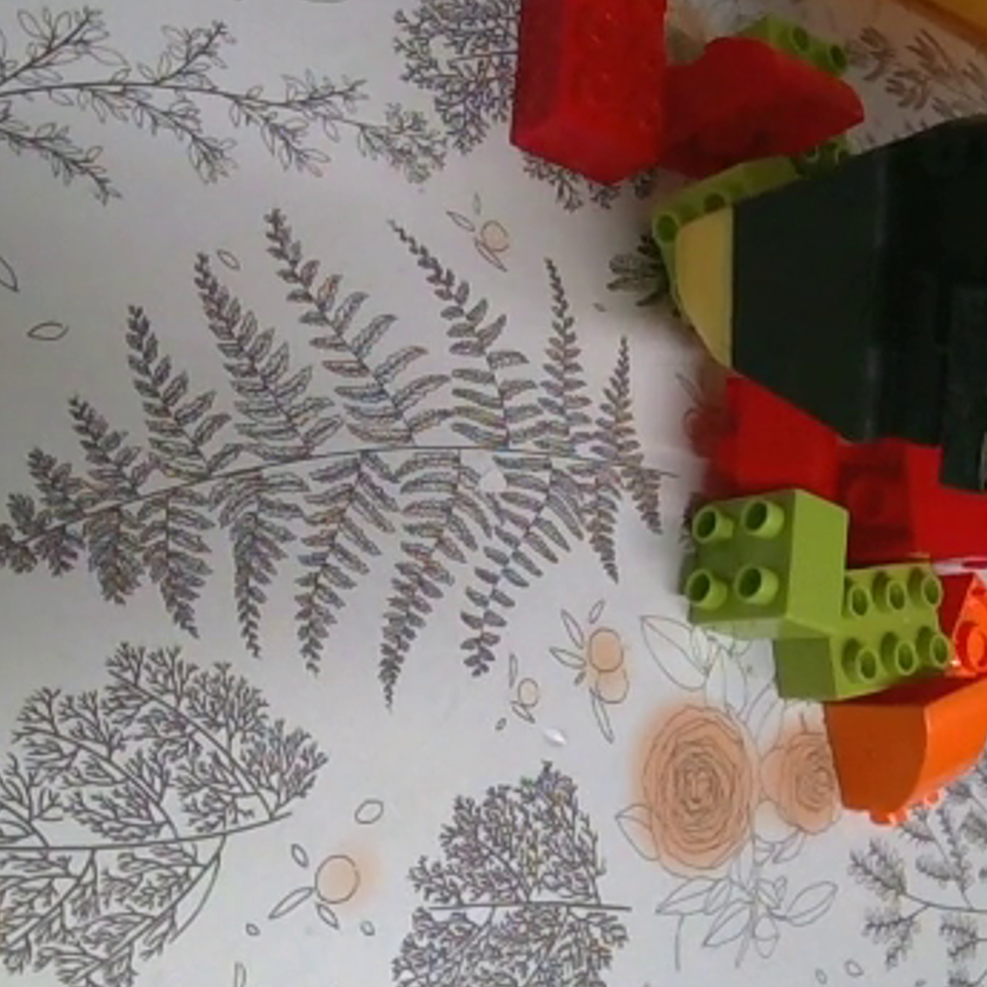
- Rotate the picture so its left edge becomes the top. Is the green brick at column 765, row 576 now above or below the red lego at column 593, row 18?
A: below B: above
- A: below
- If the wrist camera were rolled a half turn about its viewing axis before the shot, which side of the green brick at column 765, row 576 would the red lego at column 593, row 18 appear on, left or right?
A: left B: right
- B: right
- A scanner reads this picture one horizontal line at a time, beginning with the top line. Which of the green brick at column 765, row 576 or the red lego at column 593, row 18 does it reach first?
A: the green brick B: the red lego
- B: the red lego
